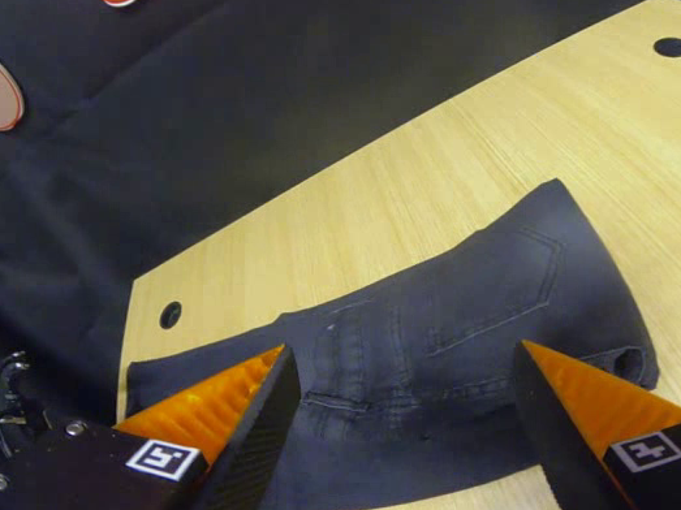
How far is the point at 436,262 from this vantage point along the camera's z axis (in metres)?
0.407

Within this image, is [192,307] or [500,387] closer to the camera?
[500,387]

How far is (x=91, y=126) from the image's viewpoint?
0.516 metres

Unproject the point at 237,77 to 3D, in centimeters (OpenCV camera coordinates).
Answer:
(-14.1, -25.4, 48.7)

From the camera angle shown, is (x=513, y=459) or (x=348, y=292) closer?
(x=513, y=459)

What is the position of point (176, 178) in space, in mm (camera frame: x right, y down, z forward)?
(-270, -129, 634)

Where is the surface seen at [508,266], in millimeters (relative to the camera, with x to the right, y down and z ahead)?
(140, 14, 333)

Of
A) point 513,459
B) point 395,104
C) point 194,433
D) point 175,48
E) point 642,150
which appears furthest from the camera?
point 395,104

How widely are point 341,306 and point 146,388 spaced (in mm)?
360

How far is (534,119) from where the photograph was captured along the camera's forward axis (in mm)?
461

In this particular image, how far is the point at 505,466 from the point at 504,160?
1.246ft

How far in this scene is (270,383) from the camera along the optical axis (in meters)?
0.137

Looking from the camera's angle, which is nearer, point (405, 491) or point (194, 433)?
point (194, 433)

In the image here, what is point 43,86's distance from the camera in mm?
438

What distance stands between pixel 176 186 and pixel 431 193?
41.5 centimetres

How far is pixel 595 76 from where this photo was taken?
428 millimetres

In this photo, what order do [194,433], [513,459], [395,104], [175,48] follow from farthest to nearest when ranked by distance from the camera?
1. [395,104]
2. [175,48]
3. [513,459]
4. [194,433]

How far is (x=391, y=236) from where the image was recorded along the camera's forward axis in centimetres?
49.7

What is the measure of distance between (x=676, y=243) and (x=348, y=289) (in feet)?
1.155

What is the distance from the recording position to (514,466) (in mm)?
263

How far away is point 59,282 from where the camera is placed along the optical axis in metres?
0.765

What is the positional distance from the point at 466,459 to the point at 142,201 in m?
0.645

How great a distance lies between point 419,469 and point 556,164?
0.381 metres
